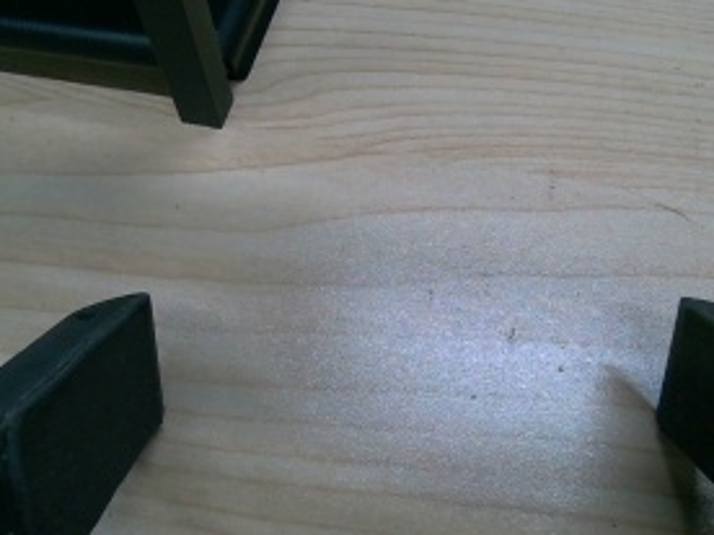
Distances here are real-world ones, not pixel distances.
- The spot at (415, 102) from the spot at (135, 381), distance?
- 114 mm
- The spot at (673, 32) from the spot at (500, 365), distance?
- 120 mm
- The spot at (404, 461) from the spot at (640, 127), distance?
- 112 mm
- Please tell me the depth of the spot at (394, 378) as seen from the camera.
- 133 mm
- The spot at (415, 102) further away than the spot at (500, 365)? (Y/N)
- Y
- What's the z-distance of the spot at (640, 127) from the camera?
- 157 mm
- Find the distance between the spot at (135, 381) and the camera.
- 87 mm
